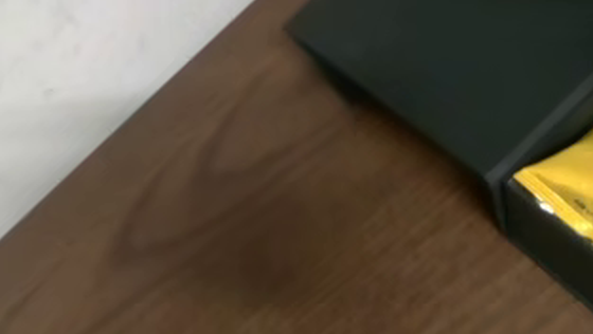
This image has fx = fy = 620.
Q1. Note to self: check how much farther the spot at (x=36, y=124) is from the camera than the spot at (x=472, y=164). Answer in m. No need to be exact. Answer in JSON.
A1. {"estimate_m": 0.18}

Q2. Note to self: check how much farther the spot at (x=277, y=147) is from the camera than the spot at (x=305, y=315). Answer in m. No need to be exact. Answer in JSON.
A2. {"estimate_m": 0.06}

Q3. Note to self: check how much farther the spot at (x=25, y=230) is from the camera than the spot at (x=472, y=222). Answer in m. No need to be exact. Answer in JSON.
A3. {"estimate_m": 0.12}

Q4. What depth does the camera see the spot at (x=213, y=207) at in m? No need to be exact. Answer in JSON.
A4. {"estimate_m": 0.45}

